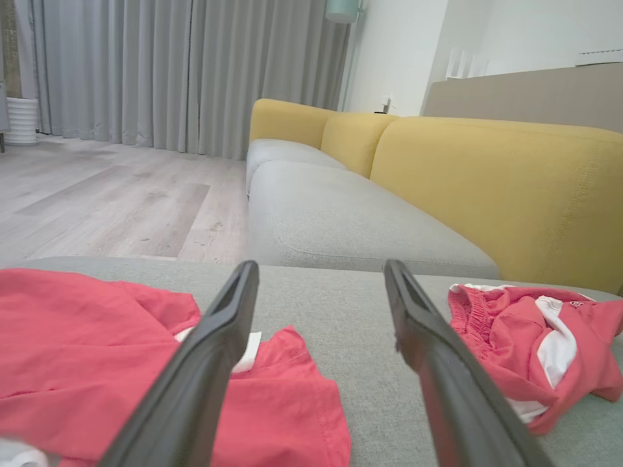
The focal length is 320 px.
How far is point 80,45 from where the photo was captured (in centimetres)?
296.7

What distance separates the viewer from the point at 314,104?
3.565 meters

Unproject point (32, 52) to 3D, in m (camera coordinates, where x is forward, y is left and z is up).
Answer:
(2.902, 2.568, 1.672)

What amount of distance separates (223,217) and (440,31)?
1550mm

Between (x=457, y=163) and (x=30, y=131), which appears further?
(x=30, y=131)

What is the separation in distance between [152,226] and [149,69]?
96.63 inches

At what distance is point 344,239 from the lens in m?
0.670

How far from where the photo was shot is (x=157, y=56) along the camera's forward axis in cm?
311.8

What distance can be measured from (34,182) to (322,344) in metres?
2.173

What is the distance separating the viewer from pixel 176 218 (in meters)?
1.586

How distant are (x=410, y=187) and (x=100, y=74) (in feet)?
10.826

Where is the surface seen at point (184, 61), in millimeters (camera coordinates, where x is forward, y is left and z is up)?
(3184, 1248, 1692)

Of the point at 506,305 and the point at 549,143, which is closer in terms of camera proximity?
the point at 506,305

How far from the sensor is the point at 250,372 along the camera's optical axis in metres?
0.234

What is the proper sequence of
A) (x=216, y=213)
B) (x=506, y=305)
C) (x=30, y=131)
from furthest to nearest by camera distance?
(x=30, y=131), (x=216, y=213), (x=506, y=305)

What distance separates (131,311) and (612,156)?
34.93 inches

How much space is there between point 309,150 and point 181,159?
4.626 ft

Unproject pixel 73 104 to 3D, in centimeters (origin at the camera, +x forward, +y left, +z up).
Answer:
(311.7, 231.7, 126.4)

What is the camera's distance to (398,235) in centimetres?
73.3

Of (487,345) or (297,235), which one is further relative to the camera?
(297,235)

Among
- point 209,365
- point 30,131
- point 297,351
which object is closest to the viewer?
point 209,365

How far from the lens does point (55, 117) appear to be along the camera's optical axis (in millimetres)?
3123

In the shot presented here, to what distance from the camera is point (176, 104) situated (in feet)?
10.824
